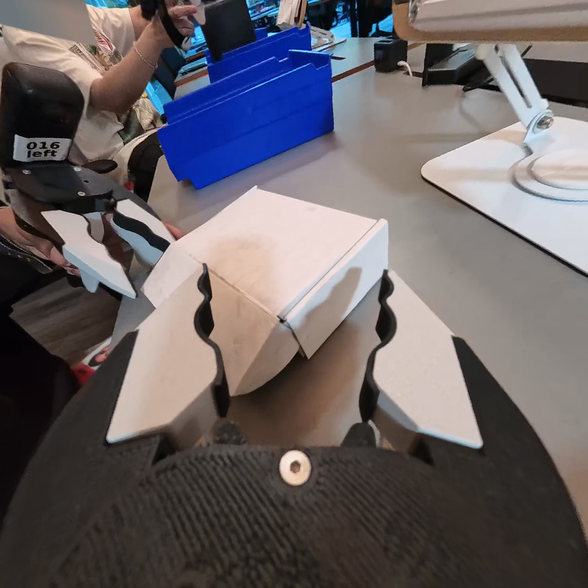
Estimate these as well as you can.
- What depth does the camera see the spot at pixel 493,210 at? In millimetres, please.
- 226 mm.
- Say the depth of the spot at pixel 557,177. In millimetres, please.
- 218 mm.
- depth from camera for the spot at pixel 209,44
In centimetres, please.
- 83.3 cm.
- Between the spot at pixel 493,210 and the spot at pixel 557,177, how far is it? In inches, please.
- 2.2 in.
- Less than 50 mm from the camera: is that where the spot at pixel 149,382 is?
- No.
